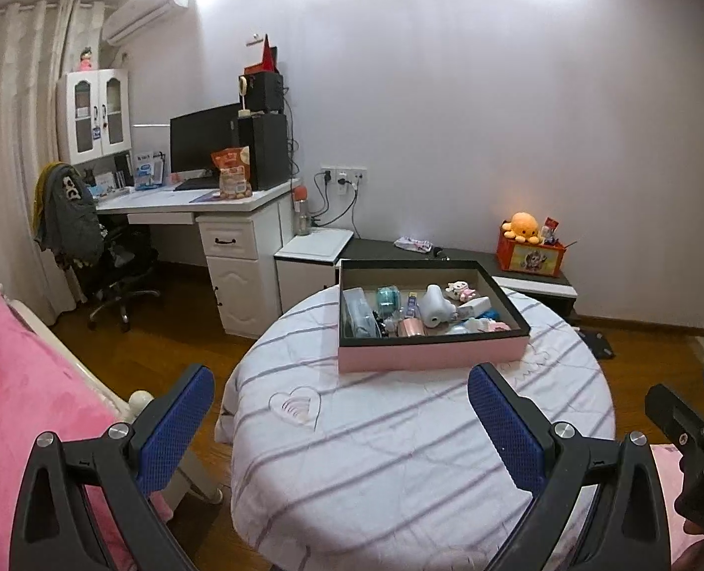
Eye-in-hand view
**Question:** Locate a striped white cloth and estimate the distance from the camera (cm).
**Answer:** (396, 447), 30 centimetres

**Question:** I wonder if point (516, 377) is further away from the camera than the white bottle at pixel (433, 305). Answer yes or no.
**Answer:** no

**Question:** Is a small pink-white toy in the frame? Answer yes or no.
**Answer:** yes

